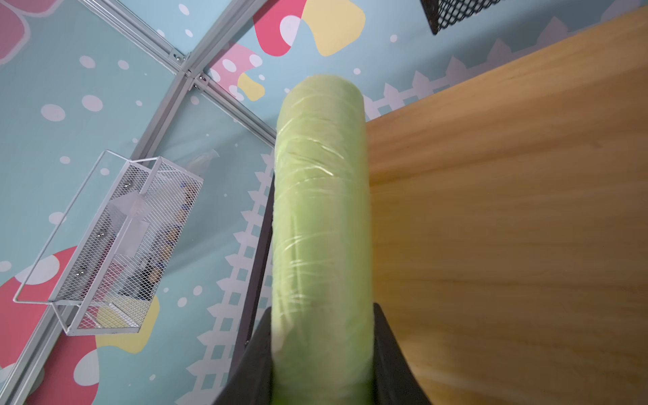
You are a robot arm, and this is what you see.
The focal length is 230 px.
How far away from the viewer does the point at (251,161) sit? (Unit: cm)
68.6 cm.
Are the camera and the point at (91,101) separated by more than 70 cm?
No.
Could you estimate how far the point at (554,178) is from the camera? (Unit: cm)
9.5 cm.
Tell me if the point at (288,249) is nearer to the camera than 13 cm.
Yes.
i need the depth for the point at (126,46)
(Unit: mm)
467 mm.
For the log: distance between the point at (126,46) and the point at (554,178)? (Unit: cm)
68.2 cm.
